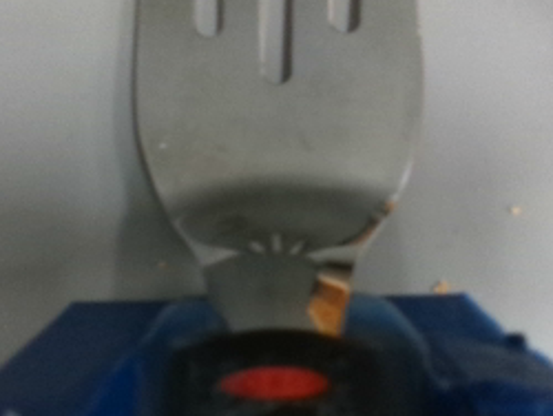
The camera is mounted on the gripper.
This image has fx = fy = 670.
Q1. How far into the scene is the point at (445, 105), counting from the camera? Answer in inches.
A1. 4.0 in

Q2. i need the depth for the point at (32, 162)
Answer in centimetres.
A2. 10.2 cm

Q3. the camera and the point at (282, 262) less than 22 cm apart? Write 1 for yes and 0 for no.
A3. 1

